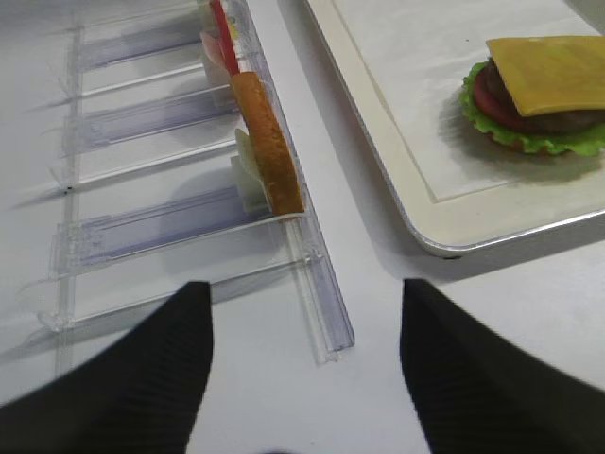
Aligning the claw with the cheese near 551,75 in the tool frame takes 17.1 centimetres to the right and 3.6 centimetres up.
The axial distance from the jaws to the cheese near 551,75 is 22.7 centimetres.
